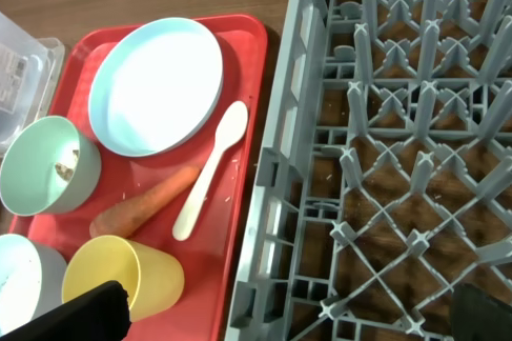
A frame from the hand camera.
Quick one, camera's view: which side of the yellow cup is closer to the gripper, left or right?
right
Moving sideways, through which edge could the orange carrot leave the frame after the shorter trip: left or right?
left
